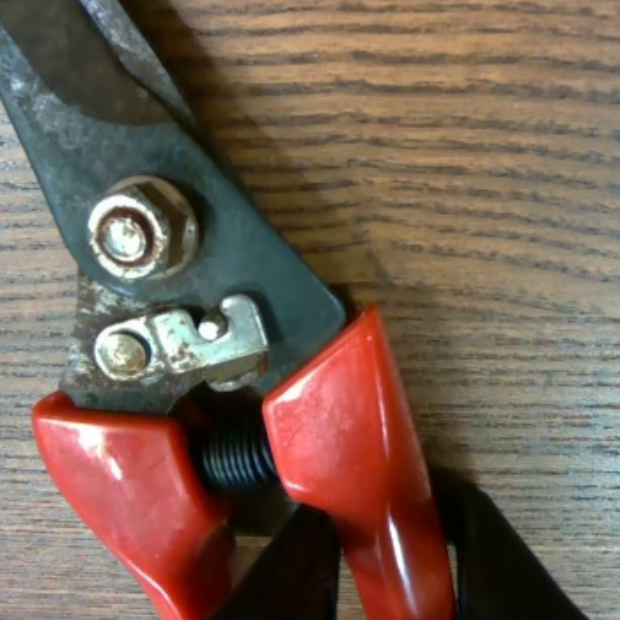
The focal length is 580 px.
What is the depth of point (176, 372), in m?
0.079
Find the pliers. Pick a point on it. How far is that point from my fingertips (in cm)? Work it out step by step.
Where the fingertips would meet: pixel (395, 516), depth ≈ 9.5 cm
Pliers: pixel (231, 395), depth ≈ 8.4 cm
Forward = object depth - fingertip depth = 8.4 - 9.5 = -1.1 cm
Right of the fingertips ≈ -2.4 cm
Down from the fingertips ≈ -2.1 cm
Total distance = √(forward² + right² + down²) = √((-1.1)² + (-2.4)² + (-2.1)²) = 3.4 cm
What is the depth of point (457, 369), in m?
0.088
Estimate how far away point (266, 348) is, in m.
0.078
